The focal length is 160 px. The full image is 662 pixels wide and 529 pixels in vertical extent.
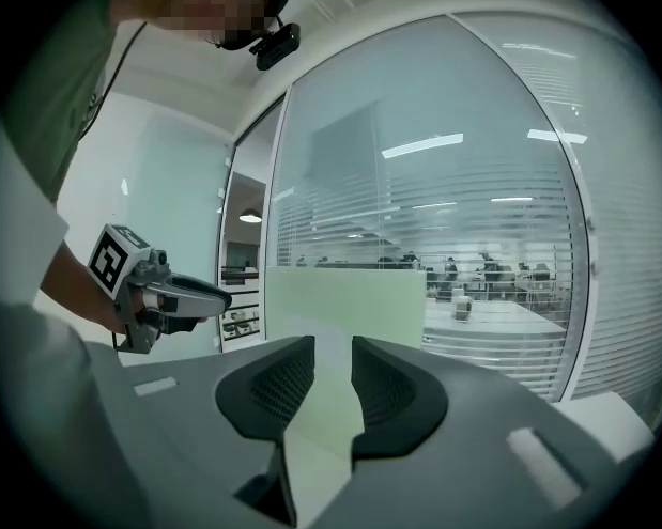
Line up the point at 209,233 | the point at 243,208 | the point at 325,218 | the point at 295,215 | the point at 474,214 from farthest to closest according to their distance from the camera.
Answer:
1. the point at 243,208
2. the point at 209,233
3. the point at 295,215
4. the point at 325,218
5. the point at 474,214

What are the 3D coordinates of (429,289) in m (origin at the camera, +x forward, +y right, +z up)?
(0.332, 0.225, -0.058)

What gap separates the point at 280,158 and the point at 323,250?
54.0 cm

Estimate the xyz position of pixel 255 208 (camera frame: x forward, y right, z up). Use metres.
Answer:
(2.948, -1.519, 1.099)

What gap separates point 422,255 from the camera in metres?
0.345

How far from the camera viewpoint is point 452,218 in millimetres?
300

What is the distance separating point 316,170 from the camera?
1.794ft

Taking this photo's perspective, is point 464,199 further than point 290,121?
No

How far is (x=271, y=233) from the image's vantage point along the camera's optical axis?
68.1 centimetres

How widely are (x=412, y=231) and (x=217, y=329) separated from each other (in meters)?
1.590

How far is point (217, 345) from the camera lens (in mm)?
1184

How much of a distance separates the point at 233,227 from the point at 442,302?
13.103 ft

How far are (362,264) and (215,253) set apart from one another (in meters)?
1.304

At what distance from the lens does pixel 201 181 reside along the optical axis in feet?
3.443

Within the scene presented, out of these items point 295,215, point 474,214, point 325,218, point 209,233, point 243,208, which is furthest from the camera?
point 243,208

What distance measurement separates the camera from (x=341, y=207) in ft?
1.590

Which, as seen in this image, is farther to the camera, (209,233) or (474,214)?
(209,233)

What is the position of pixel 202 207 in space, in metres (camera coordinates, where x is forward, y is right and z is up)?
(1.089, -1.064, 0.459)

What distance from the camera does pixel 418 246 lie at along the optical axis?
13.86 inches

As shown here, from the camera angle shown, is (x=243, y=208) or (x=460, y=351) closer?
(x=460, y=351)

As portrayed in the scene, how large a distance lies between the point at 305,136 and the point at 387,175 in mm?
460

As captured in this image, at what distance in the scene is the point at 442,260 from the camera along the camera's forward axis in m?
0.317

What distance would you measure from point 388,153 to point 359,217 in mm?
208
